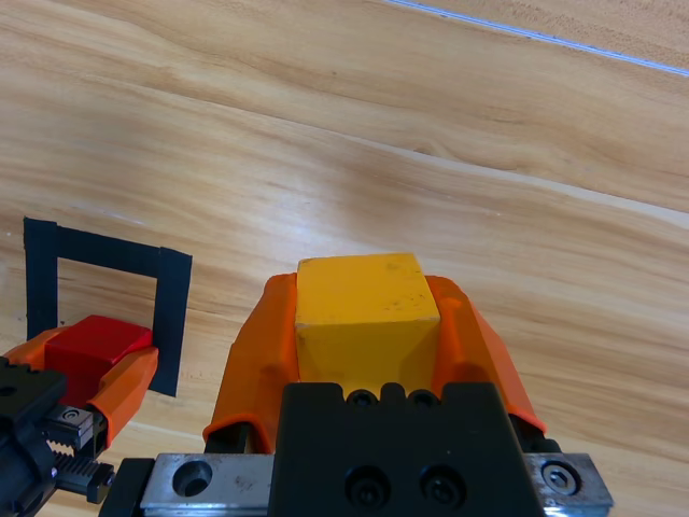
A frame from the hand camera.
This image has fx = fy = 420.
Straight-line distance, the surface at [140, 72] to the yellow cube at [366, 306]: 0.19 meters.
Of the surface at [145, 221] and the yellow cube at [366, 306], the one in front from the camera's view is the yellow cube at [366, 306].
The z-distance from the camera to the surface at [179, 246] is 0.25 meters.
